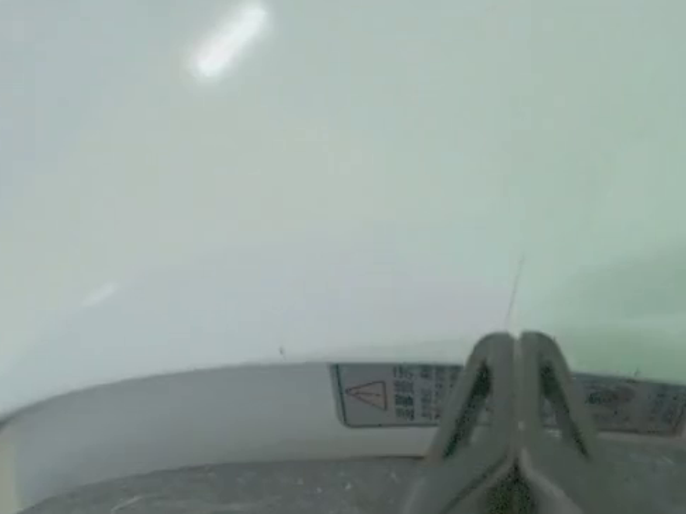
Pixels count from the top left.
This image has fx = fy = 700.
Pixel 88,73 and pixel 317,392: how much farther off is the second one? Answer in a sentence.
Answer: It's 5.6 centimeters deeper.
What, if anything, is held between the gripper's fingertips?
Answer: Nothing that can be seen
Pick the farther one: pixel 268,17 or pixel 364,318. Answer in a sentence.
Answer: It would be pixel 364,318.
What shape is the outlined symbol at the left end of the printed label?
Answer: A triangle
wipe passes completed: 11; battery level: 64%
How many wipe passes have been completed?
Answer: 11 wipe passes have been completed.
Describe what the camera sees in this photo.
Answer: A smooth, glossy white surface fills most of the view, with a greenish tint on the right and bright reflections on the left. Below it is a pale curved rim with printed labelling, and a speckled grey surface runs along the bottom. Grey gripper fingers reach in from the lower right.
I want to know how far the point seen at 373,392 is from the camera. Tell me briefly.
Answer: Depth: 15.1 centimeters.
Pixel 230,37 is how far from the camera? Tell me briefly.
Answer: Roughly 8.9 centimeters from the viewpoint.
